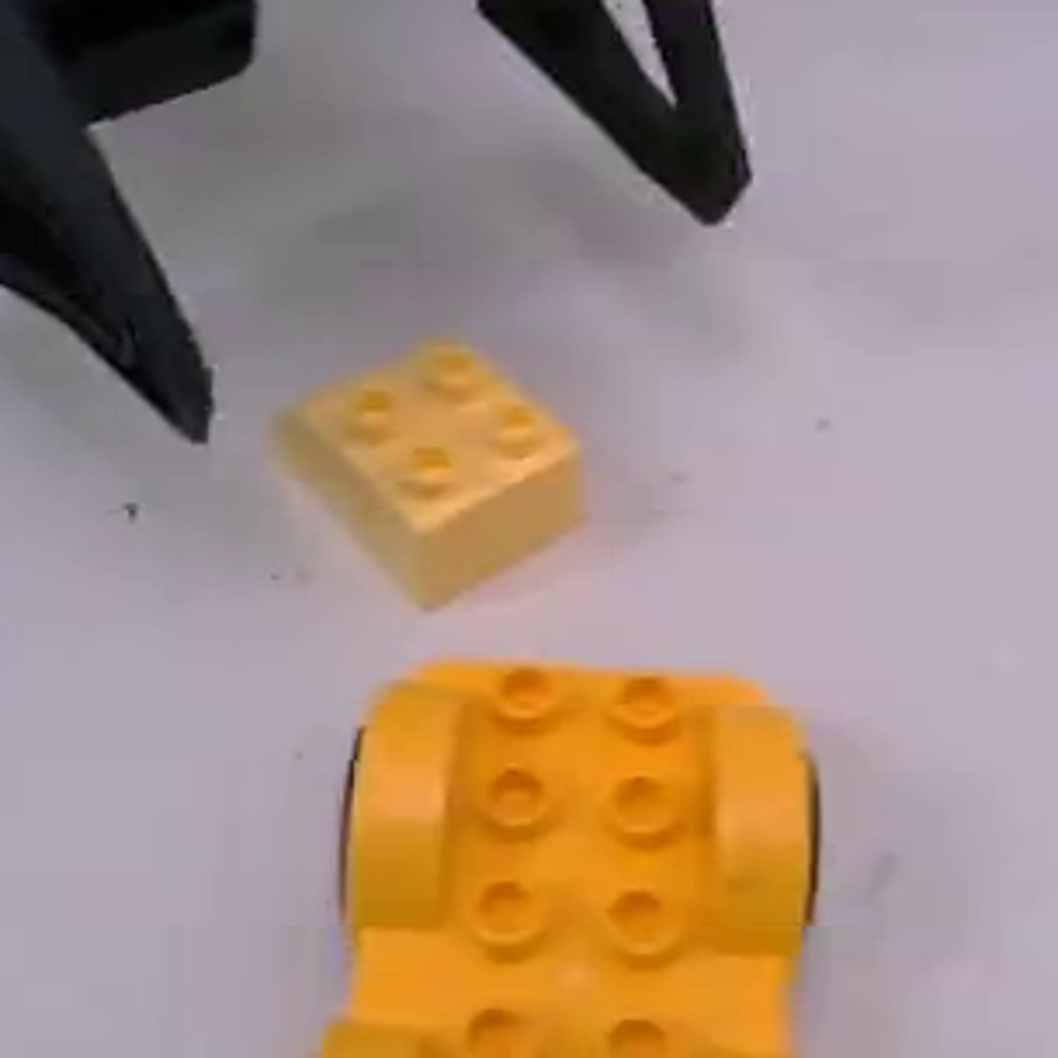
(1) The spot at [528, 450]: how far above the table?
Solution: 2 cm
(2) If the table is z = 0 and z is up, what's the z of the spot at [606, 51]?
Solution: 5 cm
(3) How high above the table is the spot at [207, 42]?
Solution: 5 cm
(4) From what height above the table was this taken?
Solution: 17 cm
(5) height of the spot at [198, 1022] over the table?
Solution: 0 cm
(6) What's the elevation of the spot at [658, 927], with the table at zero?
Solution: 2 cm
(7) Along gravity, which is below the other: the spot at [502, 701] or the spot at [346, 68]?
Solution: the spot at [346, 68]
